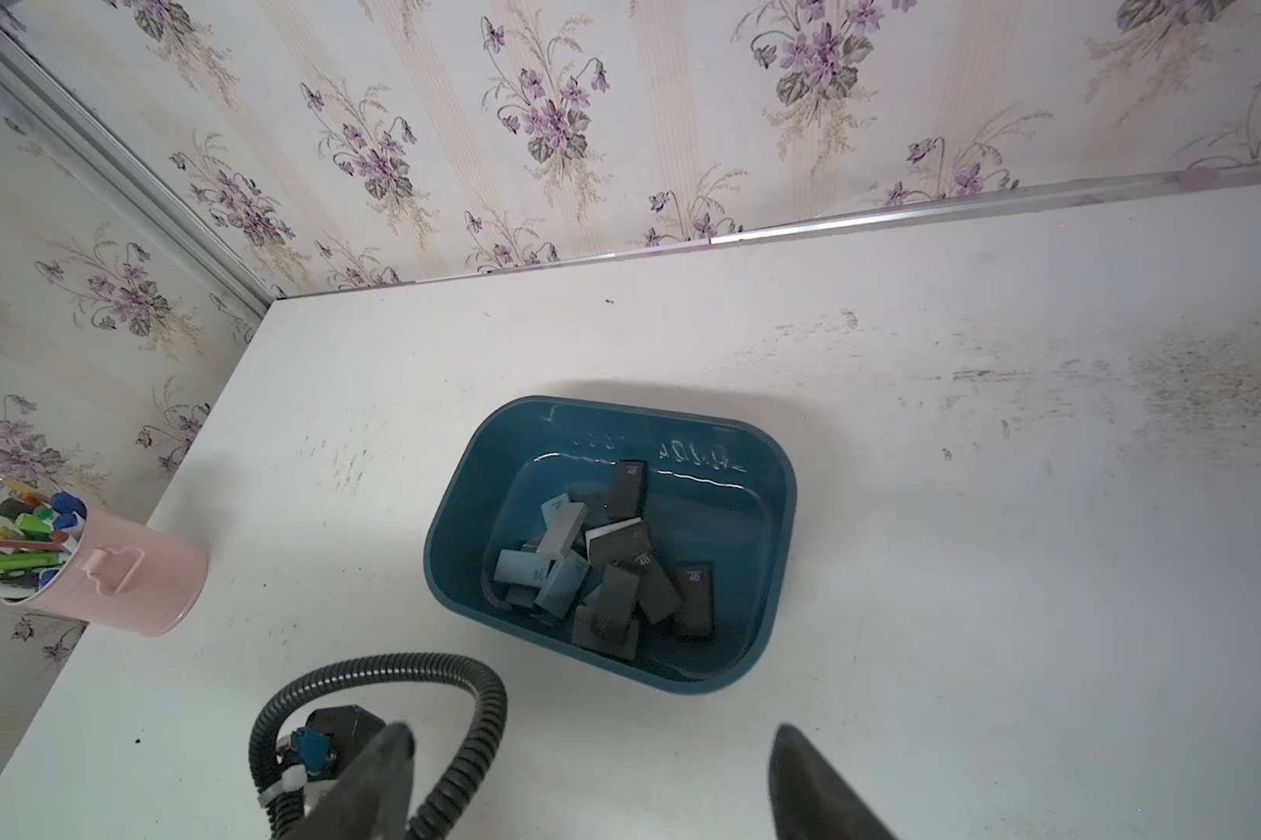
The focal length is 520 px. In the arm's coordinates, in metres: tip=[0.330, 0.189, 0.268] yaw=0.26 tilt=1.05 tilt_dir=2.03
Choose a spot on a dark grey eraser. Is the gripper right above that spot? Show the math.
Dark grey eraser: pixel (660, 598)
Spot straight below the gripper: (728, 790)
Gap right in the image ≈ -0.028 m
Gap up in the image ≈ 0.103 m
Image right, in the arm's axes = (cos(yaw), sin(yaw)) = (cos(0.26), sin(0.26)) = (0.966, 0.257)
Image up, in the arm's axes = (-sin(yaw), cos(yaw)) = (-0.257, 0.966)
Move = gap right × image right + gap up × image up = -0.028 × (0.966, 0.257) + 0.103 × (-0.257, 0.966) = (-0.054, 0.092) m
Goal = tip + move = (0.330, 0.189) + (-0.054, 0.092) = (0.276, 0.281) m
Length of the move = √((-0.054)² + 0.092²) = 0.107 m
Lined up (within 0.02 m)? 0.107 ≥ 0.02, so no
